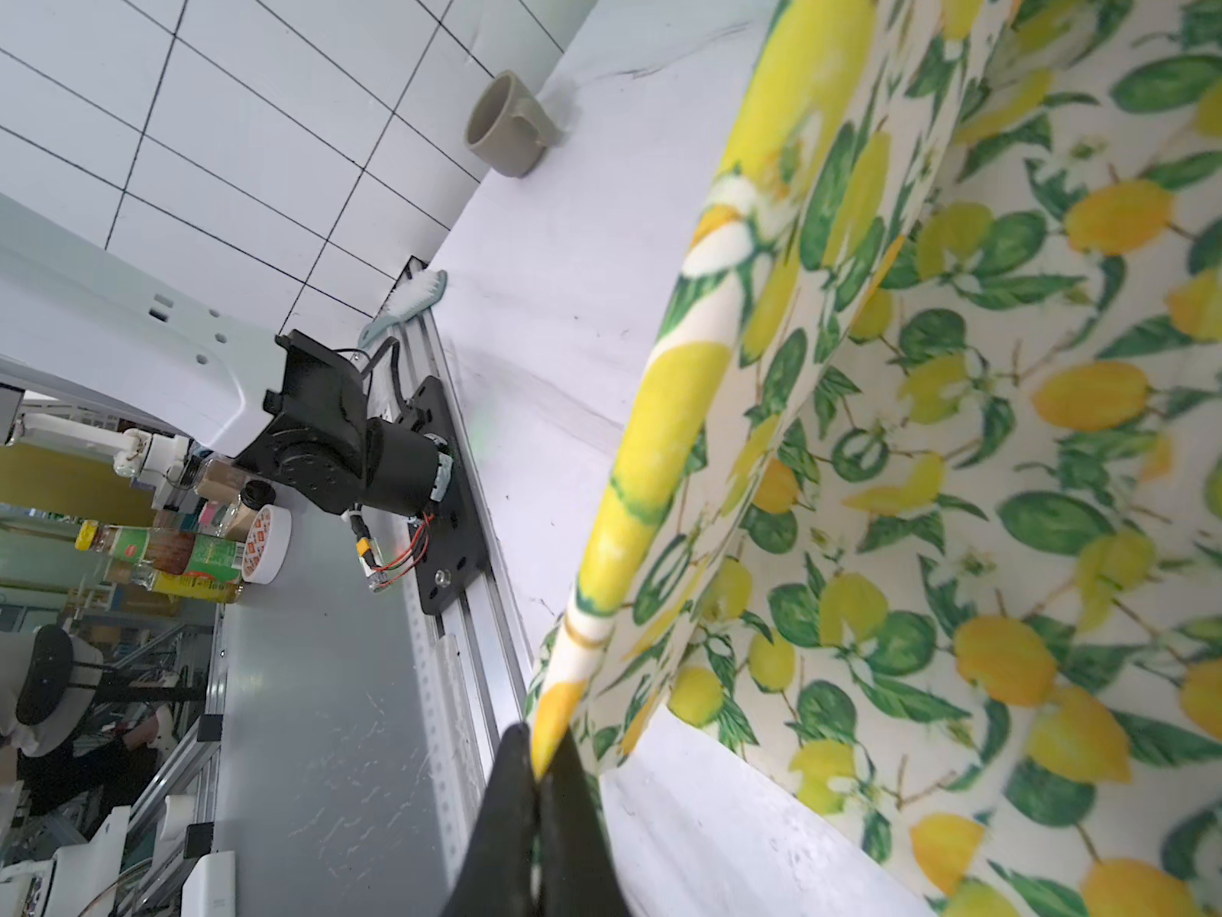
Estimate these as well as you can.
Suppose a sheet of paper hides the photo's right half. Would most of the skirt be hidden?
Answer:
Yes.
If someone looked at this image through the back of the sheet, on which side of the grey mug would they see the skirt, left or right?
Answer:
Left.
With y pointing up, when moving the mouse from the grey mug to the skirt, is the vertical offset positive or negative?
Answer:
Negative.
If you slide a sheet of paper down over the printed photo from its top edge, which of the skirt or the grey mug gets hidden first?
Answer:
The grey mug.
